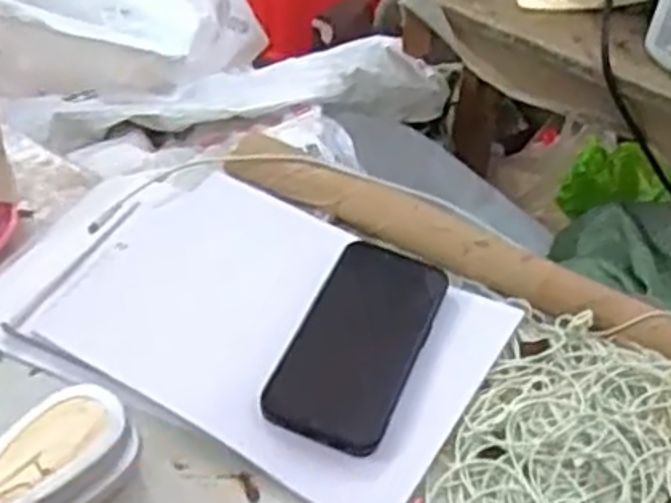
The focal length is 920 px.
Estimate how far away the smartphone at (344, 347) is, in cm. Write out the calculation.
Opposite edges: (395, 252), (312, 440)
True size across the view ≈ 13.0 cm
Size in the image = √((395 - 312)² + (440 - 252)²) = 206 px
Depth = focal length × true size / size in the image = 920 × 13.0 / 206 = 58.1 cm
